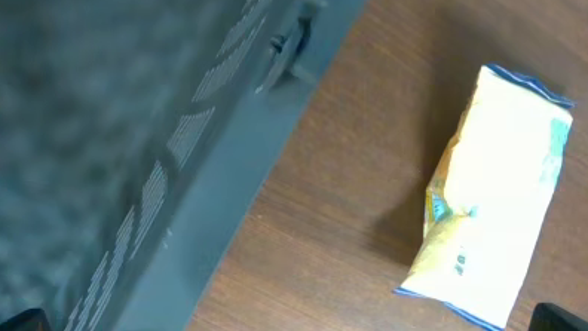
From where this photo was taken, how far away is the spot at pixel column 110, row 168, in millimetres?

367 mm

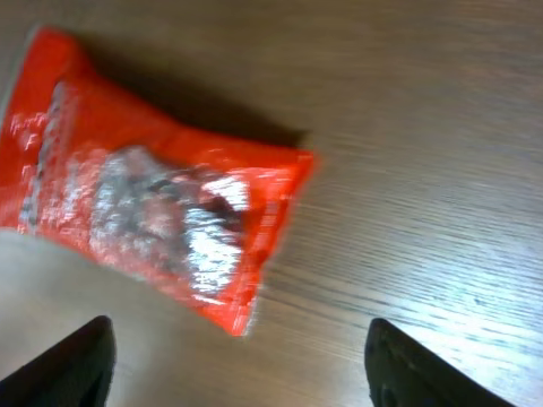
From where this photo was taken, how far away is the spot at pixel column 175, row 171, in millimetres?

159 mm

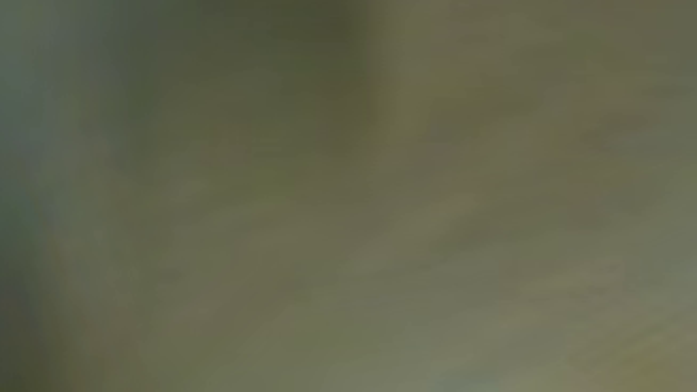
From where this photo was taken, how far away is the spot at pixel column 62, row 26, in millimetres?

244 mm

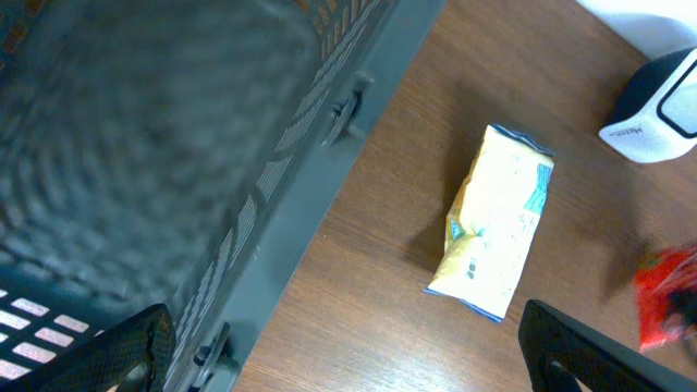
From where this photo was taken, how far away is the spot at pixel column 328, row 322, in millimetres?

411 mm

